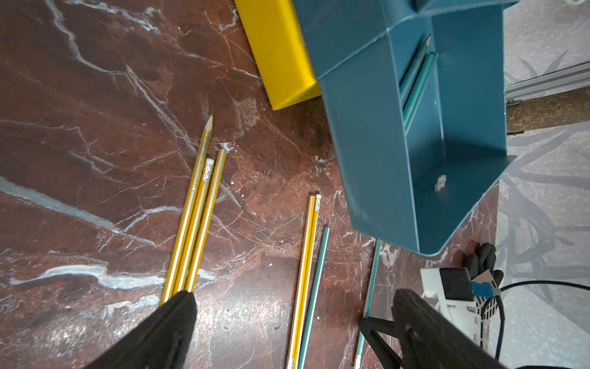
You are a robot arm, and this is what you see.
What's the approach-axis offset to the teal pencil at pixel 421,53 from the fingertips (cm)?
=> 19.2 centimeters ahead.
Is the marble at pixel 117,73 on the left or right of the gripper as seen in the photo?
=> left
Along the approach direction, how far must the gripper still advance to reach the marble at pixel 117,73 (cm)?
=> 11.5 centimeters ahead.
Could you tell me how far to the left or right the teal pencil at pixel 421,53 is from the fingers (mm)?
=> 136 millimeters to the right to line up with the teal pencil at pixel 421,53.
